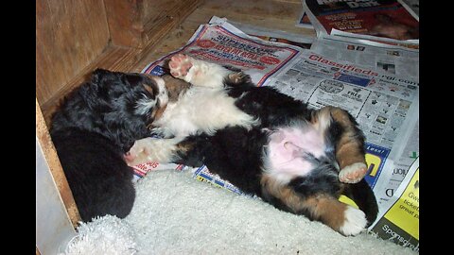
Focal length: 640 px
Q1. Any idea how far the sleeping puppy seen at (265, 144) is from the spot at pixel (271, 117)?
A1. 44 mm.

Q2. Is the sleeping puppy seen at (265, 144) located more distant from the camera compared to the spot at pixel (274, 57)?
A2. No.

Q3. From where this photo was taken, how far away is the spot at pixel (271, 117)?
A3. 970 mm.

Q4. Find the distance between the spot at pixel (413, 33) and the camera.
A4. 1296 mm.

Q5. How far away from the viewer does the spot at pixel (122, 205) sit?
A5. 908 mm.

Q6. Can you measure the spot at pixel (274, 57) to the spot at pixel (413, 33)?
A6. 298 mm.

